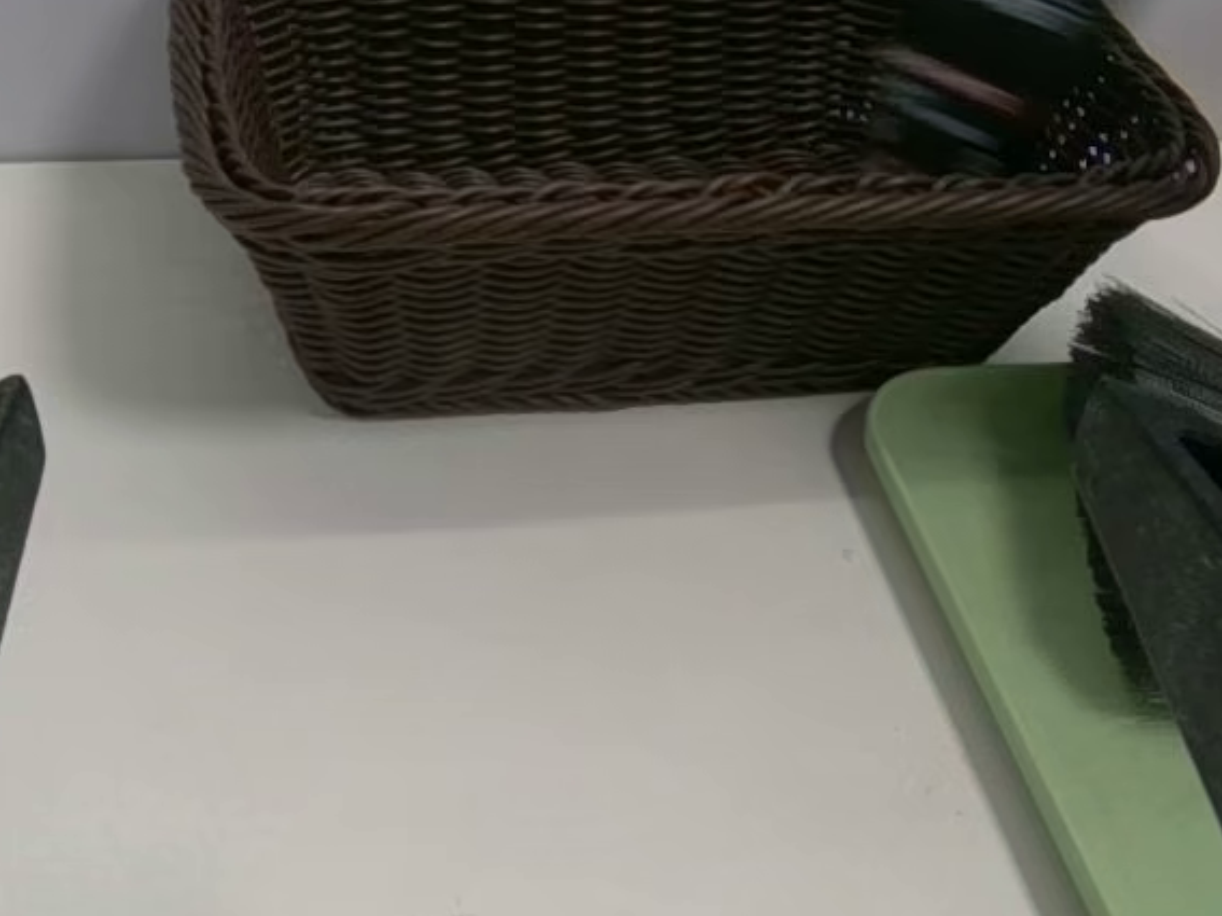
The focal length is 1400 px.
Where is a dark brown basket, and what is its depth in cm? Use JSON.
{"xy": [518, 85], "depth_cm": 52.5}
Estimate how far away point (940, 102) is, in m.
0.508
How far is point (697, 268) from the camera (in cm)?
38.8
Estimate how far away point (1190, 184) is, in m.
0.383
